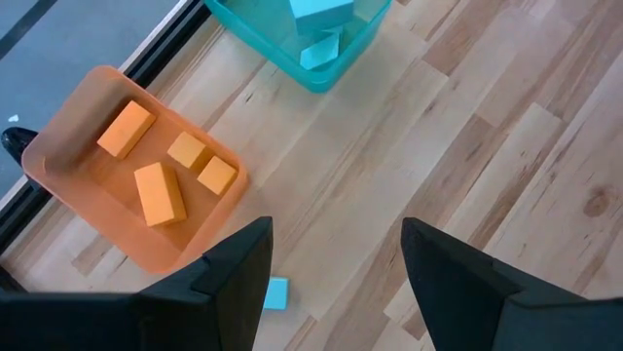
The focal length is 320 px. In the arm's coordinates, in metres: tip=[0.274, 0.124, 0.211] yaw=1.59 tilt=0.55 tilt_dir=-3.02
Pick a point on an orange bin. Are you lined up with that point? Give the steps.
Orange bin: pixel (68, 156)
Where the gripper would land: (337, 239)
Offset right in the image ≈ -0.285 m
Offset up in the image ≈ 0.087 m
Image right, in the arm's axes = (cos(yaw), sin(yaw)) = (cos(1.59), sin(1.59)) = (-0.019, 1.000)
Image up, in the arm's axes = (-sin(yaw), cos(yaw)) = (-1.000, -0.019)
Move = offset right × image right + offset up × image up = -0.285 × (-0.019, 1.000) + 0.087 × (-1.000, -0.019) = (-0.082, -0.287) m
New position = tip + move = (0.274, 0.124) + (-0.082, -0.287) = (0.192, -0.163) m
Length of the move = √((-0.082)² + (-0.287)²) = 0.298 m
Lined up (within 0.02 m)? 0.298 ≥ 0.02, so no
